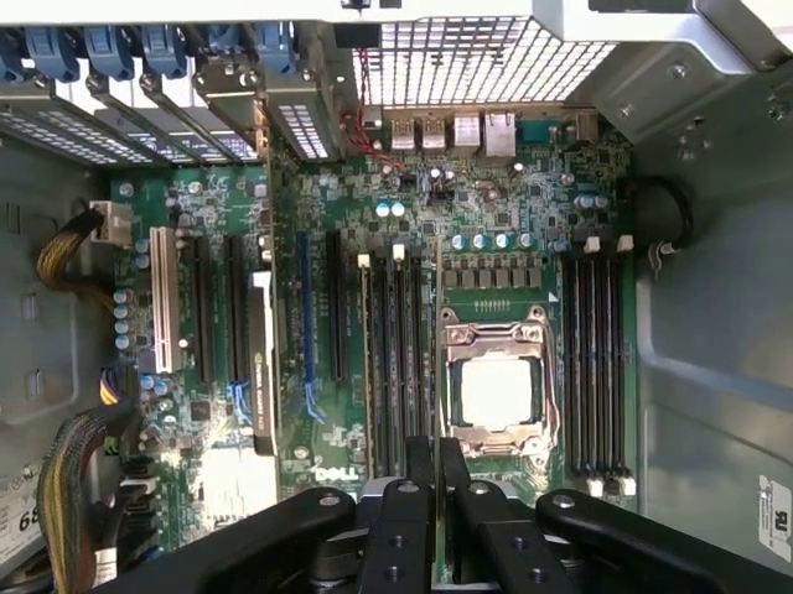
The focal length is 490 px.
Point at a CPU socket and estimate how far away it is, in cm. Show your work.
Pixel: (499, 407)
Edges: (498, 323), (503, 454)
Apparent size = sqrt((503 - 498)**2 + (454 - 323)**2) = 131 px
True size ~ 8.1 cm
Distance = focal length * true size / apparent size = 490 * 8.1 / 131 = 30.3 cm
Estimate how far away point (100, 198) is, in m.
0.291
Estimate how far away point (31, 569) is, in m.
0.243
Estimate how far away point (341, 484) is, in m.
0.303
